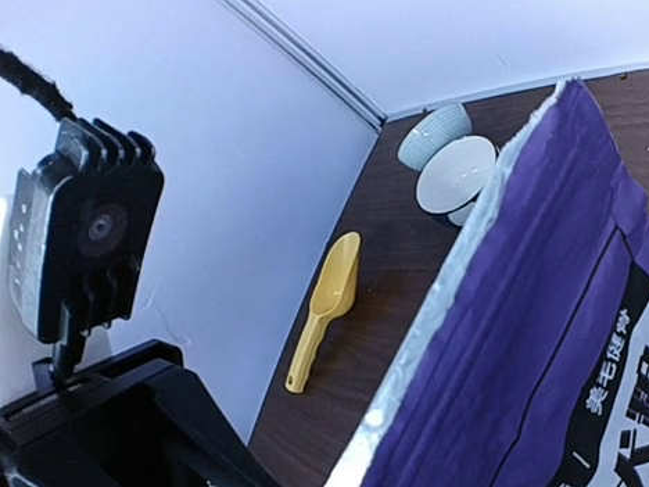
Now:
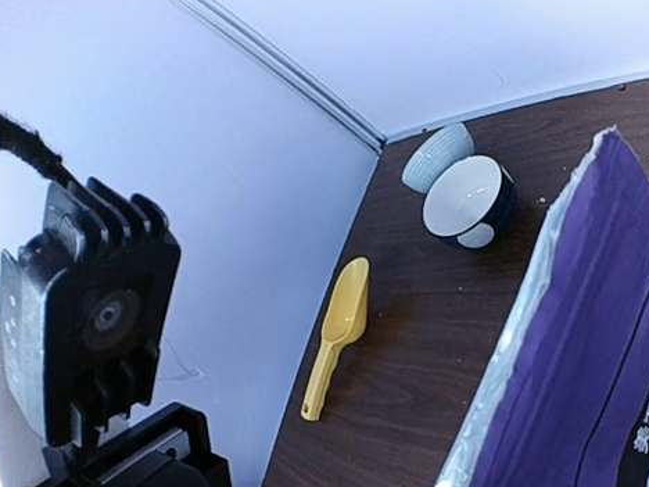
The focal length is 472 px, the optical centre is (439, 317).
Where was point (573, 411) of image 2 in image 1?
[521, 358]
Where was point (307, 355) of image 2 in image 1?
[294, 328]
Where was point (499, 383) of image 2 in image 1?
[439, 312]
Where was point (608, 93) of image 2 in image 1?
[608, 81]
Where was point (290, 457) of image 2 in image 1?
[272, 428]
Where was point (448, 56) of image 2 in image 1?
[451, 37]
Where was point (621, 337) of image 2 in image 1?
[579, 291]
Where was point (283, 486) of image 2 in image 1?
[264, 457]
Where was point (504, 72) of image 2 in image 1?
[506, 56]
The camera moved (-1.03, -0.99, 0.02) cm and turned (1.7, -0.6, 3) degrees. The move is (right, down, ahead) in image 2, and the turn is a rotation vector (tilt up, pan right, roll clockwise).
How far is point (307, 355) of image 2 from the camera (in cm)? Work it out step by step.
In image 1: (294, 328)
Lens distortion: small
Without the rotation = (294, 328) rotated by (-1.7, 0.6, -3) degrees = (300, 349)
Parallax in x = 300 - 307 = -7 px, too small to triangulate
Estimated depth ≈ 71.5 cm
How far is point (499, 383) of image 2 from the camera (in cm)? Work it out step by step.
In image 1: (439, 312)
Lens distortion: small
Without the rotation = (439, 312) rotated by (-1.7, 0.6, -3) degrees = (444, 326)
Parallax in y = 326 - 383 = -57 px
Pixels from centre = 326 - 317 = 9 px
Depth = (focal length · move down - pixels from centre · move ahead) / parallax = (472 · (-0.99) - 9 · 0.02) / (-57) = (-467.28 - 0.18) / (-57) = -467.46 / (-57) = 8.2 cm
